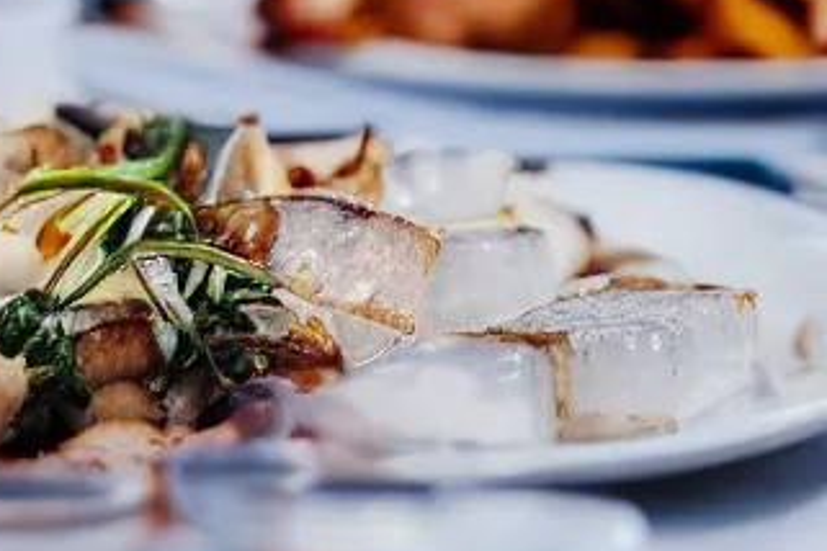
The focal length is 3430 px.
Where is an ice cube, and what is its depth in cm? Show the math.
Pixel: (642, 354)
Opposite edges: (495, 336), (756, 346)
Size in the image = √((756 − 495)² + (346 − 336)²) = 261 px
Actual size ≈ 4.6 cm
Depth = focal length × actual size ÷ size in the image = 3430 × 4.6 ÷ 261 = 60.5 cm
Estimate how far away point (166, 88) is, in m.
0.916
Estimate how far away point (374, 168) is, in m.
0.699
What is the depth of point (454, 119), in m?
0.911
